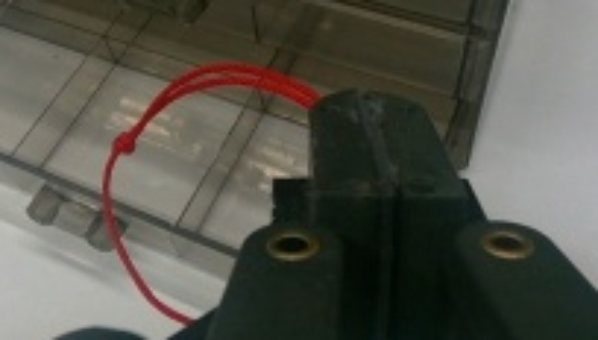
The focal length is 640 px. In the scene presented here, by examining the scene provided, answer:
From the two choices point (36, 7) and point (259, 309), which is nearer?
point (259, 309)

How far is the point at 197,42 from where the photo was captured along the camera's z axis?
9.46 inches

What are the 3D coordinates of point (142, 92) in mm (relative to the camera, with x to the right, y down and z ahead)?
(-65, -33, 266)

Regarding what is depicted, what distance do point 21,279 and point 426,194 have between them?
7.49 inches

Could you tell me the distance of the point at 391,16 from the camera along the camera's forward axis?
186 mm

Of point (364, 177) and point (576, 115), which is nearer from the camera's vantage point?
point (364, 177)

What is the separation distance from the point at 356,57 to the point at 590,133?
3.97 inches

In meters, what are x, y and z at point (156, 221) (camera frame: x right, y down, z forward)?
(-0.044, 0.015, 0.202)

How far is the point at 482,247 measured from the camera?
73 millimetres

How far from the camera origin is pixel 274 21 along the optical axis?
212mm

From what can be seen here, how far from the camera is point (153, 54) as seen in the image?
0.26m

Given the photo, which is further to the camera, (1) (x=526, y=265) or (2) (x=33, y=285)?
(2) (x=33, y=285)

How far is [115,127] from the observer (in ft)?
0.85

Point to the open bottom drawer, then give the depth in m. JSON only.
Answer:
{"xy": [1, 101], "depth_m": 0.269}

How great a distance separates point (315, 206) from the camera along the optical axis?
0.08 meters

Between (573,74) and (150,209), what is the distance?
0.577 feet

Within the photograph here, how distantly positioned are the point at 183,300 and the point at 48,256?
0.174 feet

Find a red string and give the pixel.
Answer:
[127,145]

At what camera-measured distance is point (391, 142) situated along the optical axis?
9.1cm
